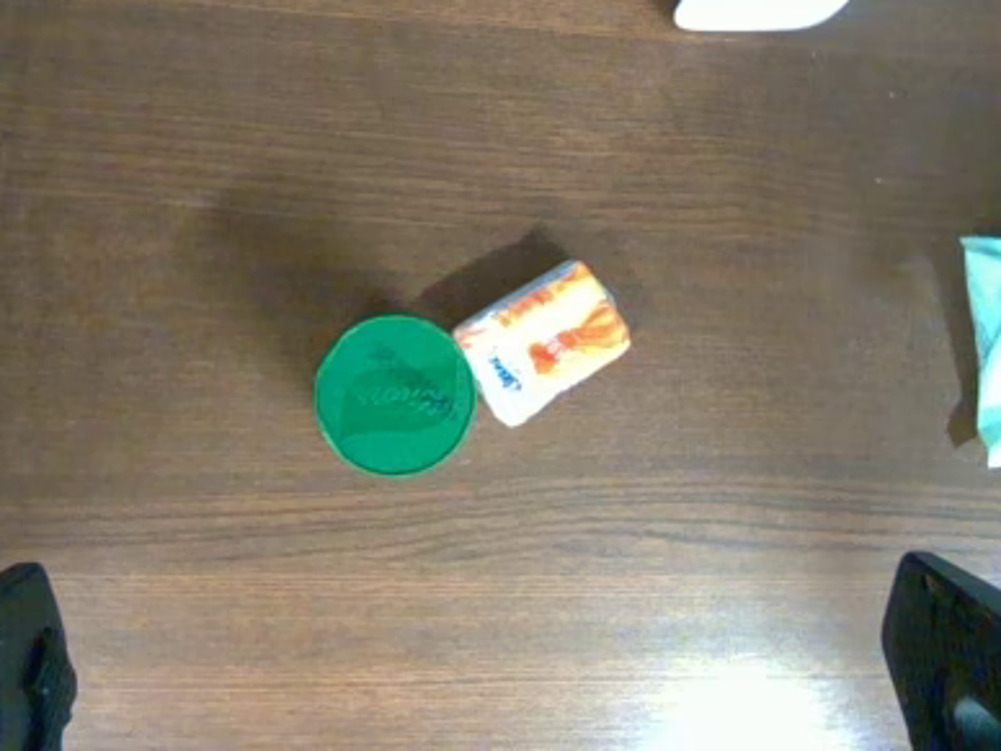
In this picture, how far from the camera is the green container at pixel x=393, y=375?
Around 34.0 centimetres.

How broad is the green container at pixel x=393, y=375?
Around 6.3 centimetres.

